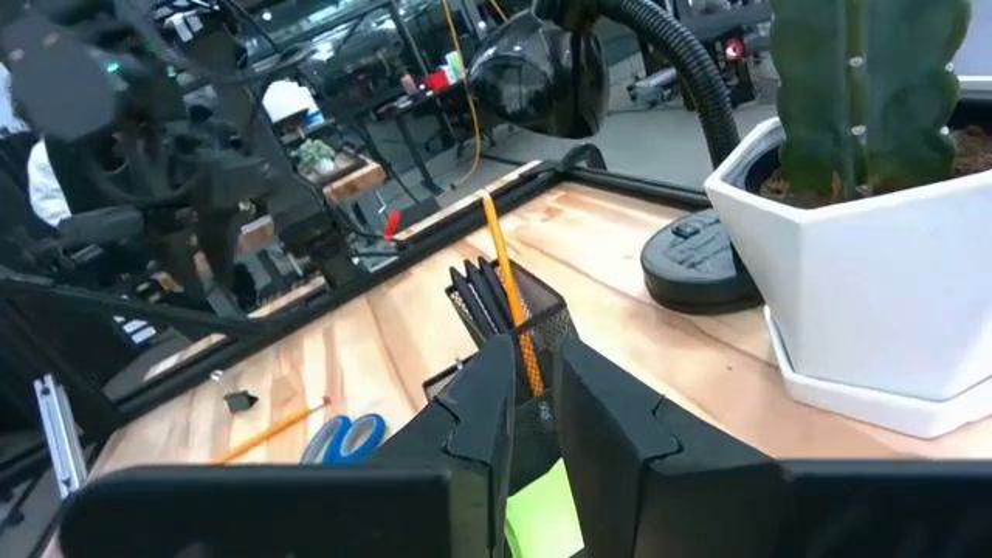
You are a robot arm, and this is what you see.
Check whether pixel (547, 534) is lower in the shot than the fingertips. Yes.
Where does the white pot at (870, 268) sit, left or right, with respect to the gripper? The white pot at (870, 268)? right.
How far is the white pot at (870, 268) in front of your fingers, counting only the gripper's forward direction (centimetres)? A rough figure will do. 10 centimetres from the fingertips.
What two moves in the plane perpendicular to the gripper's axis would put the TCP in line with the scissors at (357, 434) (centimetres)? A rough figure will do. It's 13 centimetres left and 22 centimetres down in the gripper's frame.
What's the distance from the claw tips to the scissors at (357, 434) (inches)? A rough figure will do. 14 inches, roughly.
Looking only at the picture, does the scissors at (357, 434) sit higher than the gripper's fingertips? No.
